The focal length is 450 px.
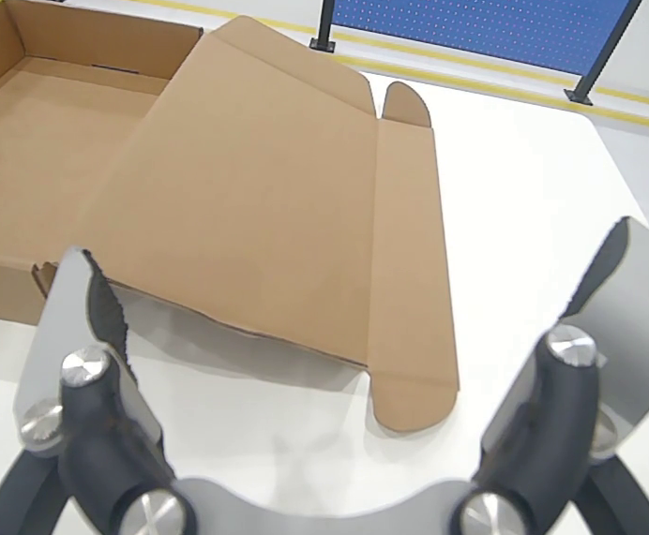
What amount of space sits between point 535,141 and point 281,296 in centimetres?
40.6

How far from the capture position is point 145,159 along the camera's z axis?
1.031 ft

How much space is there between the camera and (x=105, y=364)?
84 mm

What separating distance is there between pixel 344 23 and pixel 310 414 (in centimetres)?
244.2

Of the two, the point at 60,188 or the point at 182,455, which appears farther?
the point at 60,188

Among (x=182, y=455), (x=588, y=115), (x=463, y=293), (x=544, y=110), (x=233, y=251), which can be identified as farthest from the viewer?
(x=588, y=115)

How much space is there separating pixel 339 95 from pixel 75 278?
429mm

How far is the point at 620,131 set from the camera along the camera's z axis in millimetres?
2154

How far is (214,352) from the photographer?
304 millimetres

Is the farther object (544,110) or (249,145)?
(544,110)

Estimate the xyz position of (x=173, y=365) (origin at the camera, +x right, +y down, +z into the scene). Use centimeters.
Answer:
(-9.6, 6.3, 29.4)

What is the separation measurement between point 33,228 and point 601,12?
2.656 metres

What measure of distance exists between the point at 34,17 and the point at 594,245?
61.8 cm

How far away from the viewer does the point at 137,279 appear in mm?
260

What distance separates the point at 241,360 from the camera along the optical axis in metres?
0.303

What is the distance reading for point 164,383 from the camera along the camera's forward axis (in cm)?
28.7

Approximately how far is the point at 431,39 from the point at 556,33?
0.639 meters

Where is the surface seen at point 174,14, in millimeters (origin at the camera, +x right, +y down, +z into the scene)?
(-790, -1336, 2247)

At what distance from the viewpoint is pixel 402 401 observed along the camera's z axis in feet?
0.953

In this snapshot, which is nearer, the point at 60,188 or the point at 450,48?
the point at 60,188

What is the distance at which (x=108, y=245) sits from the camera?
0.267 metres

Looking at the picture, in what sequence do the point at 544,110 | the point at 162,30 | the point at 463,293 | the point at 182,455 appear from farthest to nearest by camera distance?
the point at 544,110
the point at 162,30
the point at 463,293
the point at 182,455

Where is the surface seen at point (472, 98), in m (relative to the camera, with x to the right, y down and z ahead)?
(0.194, -0.219, 0.563)
